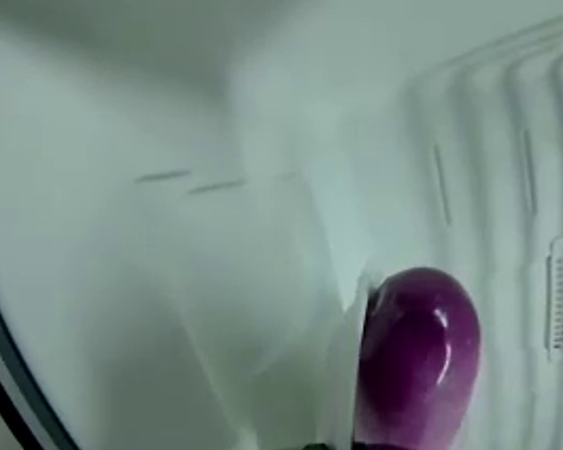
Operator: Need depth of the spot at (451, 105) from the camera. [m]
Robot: Maybe 0.197 meters.
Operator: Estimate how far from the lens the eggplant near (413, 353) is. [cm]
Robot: About 9.7 centimeters.
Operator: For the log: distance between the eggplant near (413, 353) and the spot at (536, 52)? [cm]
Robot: The distance is about 20.1 centimeters.
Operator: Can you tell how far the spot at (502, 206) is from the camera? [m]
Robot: It's about 0.194 meters away.
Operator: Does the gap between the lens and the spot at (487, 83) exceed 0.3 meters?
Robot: No.
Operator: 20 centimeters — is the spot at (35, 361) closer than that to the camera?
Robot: Yes.
